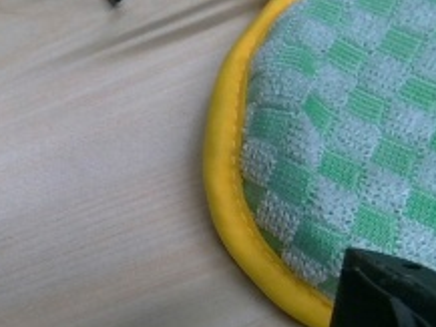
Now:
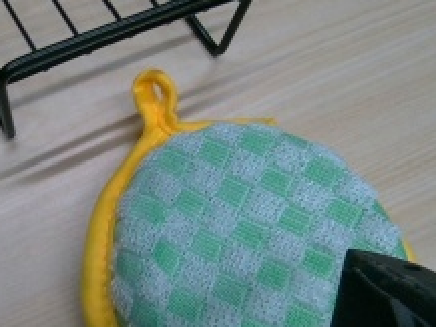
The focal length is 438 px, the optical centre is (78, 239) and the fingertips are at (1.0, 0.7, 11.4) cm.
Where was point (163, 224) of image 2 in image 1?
[314, 77]
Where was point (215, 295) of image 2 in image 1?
[376, 161]
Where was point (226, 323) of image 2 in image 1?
[390, 193]
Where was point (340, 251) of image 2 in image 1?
out of view
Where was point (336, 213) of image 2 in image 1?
out of view
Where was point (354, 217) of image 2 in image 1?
out of view
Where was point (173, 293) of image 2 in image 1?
[325, 156]
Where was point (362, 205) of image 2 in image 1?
out of view
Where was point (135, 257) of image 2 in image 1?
[281, 112]
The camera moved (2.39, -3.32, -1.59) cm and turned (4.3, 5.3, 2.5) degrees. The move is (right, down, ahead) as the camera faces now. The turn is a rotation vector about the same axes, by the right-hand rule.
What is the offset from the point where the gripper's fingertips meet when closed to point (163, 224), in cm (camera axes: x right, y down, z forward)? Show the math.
Match in image 1: (314, 77)
Lens distortion: small
With the camera's turn undone = (314, 77) rotated by (-4.3, -5.3, -2.5) degrees = (253, 111)
Shift in y = 111 - 224 = -113 px
Pixels from centre = 111 - 239 = -128 px
Depth = (focal length × move down - pixels from centre × move ahead) / shift = (438 × (-3.32) - (-128) × (-1.59)) / (-113) = (-1454.16 - 203.52) / (-113) = -1657.68 / (-113) = 14.7 cm
Right of the camera = (x - centre x) × depth / focal length = (163 - 78) × 14.7 / 438 = 2.9 cm
Down from the camera = (y - centre y) × depth / focal length = (224 - 239) × 14.7 / 438 = -0.5 cm
Offset = (right, down, depth) - fingertips = (2.9, -0.5, 14.7) - (1.0, 0.7, 11.4) = (1.9, -1.2, 3.3) cm
Would the fingertips close on that exact spot? no
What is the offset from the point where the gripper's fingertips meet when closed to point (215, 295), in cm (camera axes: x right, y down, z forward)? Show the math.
Match in image 1: (376, 161)
Lens distortion: small
With the camera's turn undone = (376, 161) rotated by (-4.3, -5.3, -2.5) degrees = (315, 187)
Shift in y = 187 - 295 = -108 px
Pixels from centre = 187 - 239 = -52 px
Depth = (focal length × move down - pixels from centre × move ahead) / shift = (438 × (-3.32) - (-52) × (-1.59)) / (-108) = (-1454.16 - 82.68) / (-108) = -1536.84 / (-108) = 14.2 cm
Right of the camera = (x - centre x) × depth / focal length = (215 - 78) × 14.2 / 438 = 4.4 cm
Down from the camera = (y - centre y) × depth / focal length = (295 - 239) × 14.2 / 438 = 1.8 cm
Offset = (right, down, depth) - fingertips = (4.4, 1.8, 14.2) - (1.0, 0.7, 11.4) = (3.4, 1.1, 2.8) cm
Would the fingertips close on that exact spot? no
